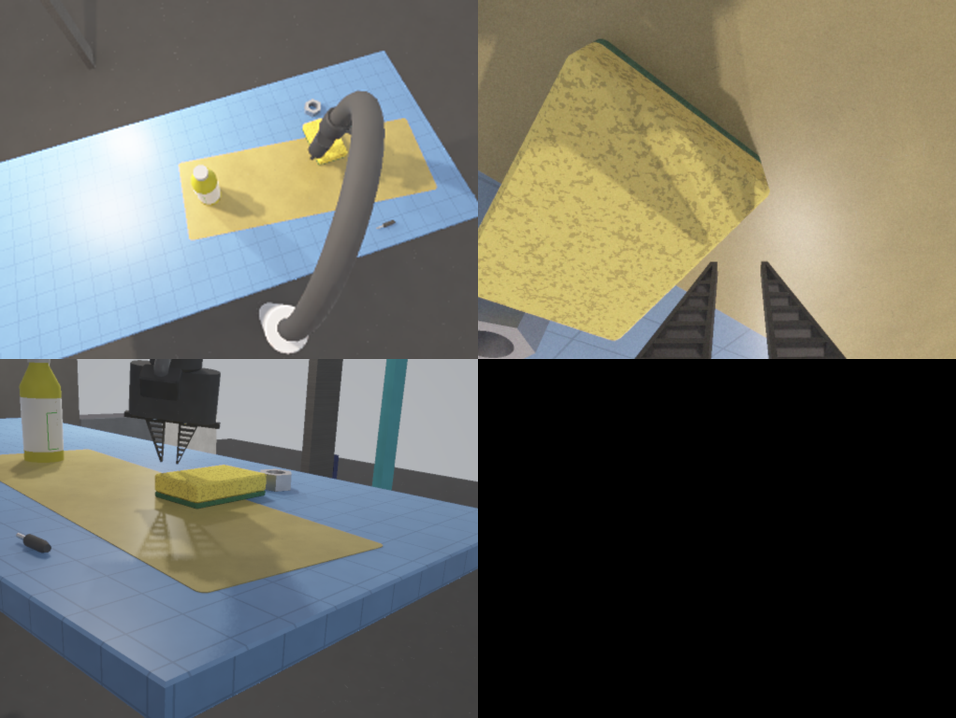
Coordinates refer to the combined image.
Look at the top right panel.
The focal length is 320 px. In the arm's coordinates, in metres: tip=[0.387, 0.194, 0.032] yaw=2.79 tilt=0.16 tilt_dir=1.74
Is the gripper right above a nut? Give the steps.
Nut: at (505, 325)
Spot straight below the gripper: (732, 210)
Offset right in the picture ≈ -0.110 m
Offset up in the picture ≈ -0.046 m
Picture right, in the arm's axes = (cos(yaw), sin(yaw)) = (cos(2.79), sin(2.79)) = (-0.939, 0.344)
Picture up, in the arm's axes = (-sin(yaw), cos(yaw)) = (-0.344, -0.939)
Move = offset right * picture right + offset up * picture up = -0.110 * (-0.939, 0.344) + (-0.046) * (-0.344, -0.939) = (0.119, 0.005) m
Target = tip + move = (0.387, 0.194) + (0.119, 0.005) = (0.506, 0.199) m
Distance to move = sqrt(0.119^2 + 0.005^2) = 0.119 m
Lined up (within 0.02 m)? 0.119 >= 0.02, so no
